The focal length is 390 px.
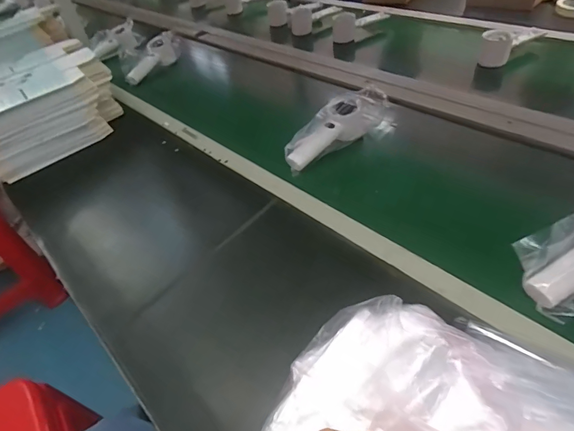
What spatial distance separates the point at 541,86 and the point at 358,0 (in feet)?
2.140

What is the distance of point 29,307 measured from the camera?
127.9 cm

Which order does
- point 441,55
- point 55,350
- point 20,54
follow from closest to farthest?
point 20,54 < point 55,350 < point 441,55

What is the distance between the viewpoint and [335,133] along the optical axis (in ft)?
2.148

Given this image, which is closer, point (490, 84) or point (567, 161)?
point (567, 161)

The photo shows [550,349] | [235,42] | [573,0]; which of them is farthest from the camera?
[235,42]

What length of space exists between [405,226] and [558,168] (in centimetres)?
23.9

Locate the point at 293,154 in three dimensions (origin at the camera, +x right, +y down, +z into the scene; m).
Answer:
(0.009, -0.098, 0.630)

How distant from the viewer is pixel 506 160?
643 mm

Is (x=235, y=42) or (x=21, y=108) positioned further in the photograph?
(x=235, y=42)

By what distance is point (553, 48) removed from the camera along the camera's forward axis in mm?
1208

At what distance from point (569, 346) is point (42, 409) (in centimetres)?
82.0

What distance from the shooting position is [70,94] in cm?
70.8

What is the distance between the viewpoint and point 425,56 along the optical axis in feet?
5.223

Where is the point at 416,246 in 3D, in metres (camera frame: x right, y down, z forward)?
(0.223, 0.054, 0.687)

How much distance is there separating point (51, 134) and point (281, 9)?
722 millimetres

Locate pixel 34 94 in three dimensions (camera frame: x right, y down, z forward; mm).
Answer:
(-454, -218, 694)

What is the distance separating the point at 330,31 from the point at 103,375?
4.227 feet

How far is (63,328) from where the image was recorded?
1.296m

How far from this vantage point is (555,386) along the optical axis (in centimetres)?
35.8

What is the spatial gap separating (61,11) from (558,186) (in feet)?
3.399

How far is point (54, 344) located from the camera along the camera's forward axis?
1.277 metres
